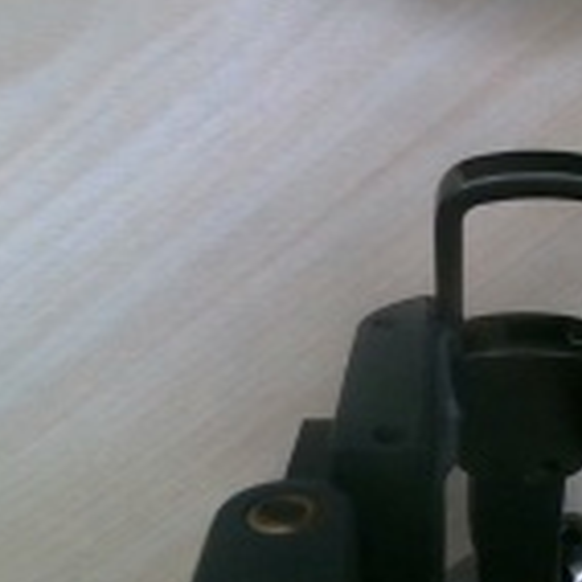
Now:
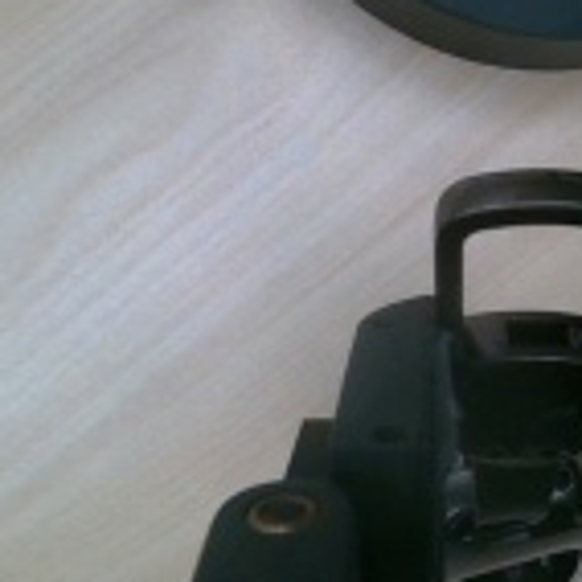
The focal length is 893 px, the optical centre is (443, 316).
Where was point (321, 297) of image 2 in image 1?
[263, 283]
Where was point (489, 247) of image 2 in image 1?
[490, 227]
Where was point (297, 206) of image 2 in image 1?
[230, 159]
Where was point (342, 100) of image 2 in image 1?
[294, 12]
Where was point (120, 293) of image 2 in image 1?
out of view
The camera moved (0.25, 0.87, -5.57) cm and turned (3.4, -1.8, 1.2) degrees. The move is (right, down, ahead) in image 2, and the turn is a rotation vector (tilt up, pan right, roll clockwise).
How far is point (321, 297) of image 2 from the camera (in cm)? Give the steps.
In image 1: (263, 283)
Lens distortion: small
With the camera's turn undone = (263, 283) rotated by (-3.4, 1.8, -1.2) degrees = (292, 340)
Disparity in y = 340 - 297 = 43 px
Pixels from centre = 340 - 316 = 24 px
Depth = (focal length × move down - pixels from centre × move ahead) / disparity = (893 × 0.87 - 24 × (-5.57)) / 43 = (776.91 - (-133.68)) / 43 = 910.59 / 43 = 21.2 cm
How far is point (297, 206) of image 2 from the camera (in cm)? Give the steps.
In image 1: (230, 159)
Lens distortion: small
With the camera's turn undone = (230, 159) rotated by (-3.4, 1.8, -1.2) degrees = (258, 218)
Disparity in x = 258 - 297 = -39 px
Pixels from centre = 258 - 443 = -185 px
Depth = (focal length × move right - pixels from centre × move ahead) / disparity = (893 × 0.25 - (-185) × (-5.57)) / (-39) = (223.25 - 1030.45) / (-39) = -807.2 / (-39) = 20.7 cm
